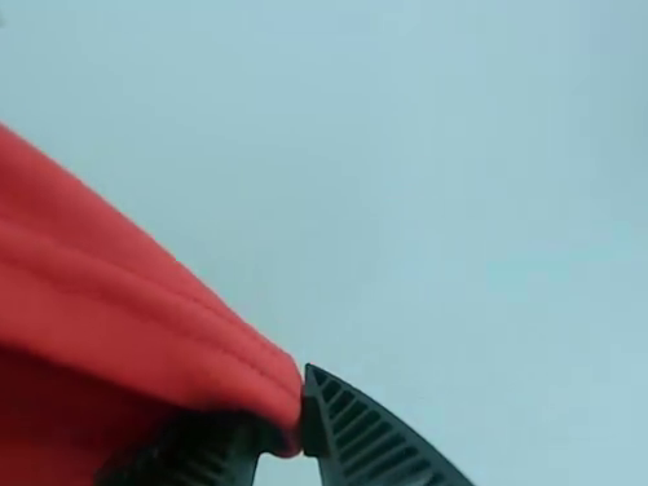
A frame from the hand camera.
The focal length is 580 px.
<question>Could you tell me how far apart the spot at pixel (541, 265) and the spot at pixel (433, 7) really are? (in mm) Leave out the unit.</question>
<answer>252</answer>
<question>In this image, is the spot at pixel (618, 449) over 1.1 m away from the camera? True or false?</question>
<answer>false</answer>
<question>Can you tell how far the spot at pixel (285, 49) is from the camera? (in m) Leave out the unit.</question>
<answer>0.495</answer>
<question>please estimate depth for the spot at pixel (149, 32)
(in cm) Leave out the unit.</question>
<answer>47.6</answer>
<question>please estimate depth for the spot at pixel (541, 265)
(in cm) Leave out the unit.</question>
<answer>53.8</answer>
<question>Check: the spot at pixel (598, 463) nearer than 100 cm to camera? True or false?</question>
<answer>true</answer>
